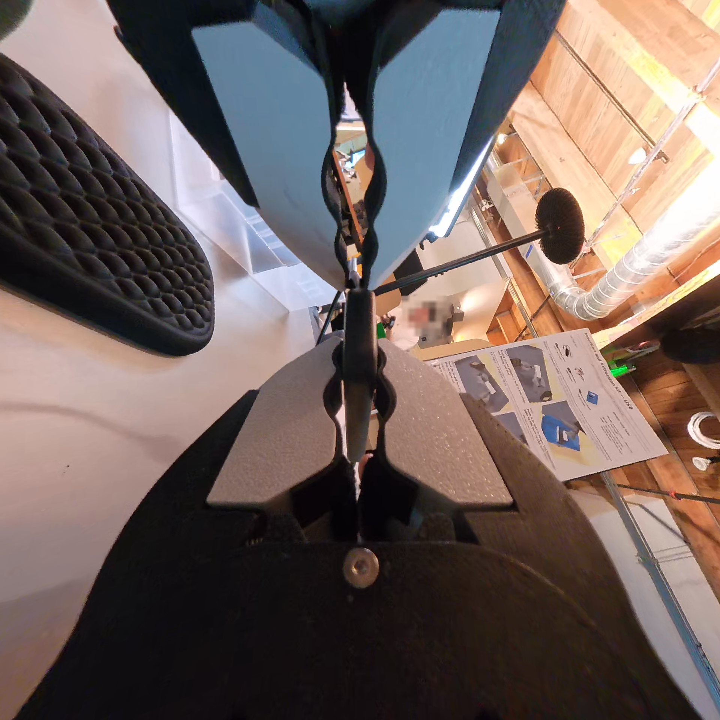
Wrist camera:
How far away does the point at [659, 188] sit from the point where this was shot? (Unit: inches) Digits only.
103.9

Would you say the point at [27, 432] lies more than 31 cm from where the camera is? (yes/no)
no

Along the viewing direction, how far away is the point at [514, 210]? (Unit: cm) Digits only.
351.6

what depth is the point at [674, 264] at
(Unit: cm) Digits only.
270.0

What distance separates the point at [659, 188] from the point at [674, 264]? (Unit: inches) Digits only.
26.7

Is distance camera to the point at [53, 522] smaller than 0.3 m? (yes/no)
yes

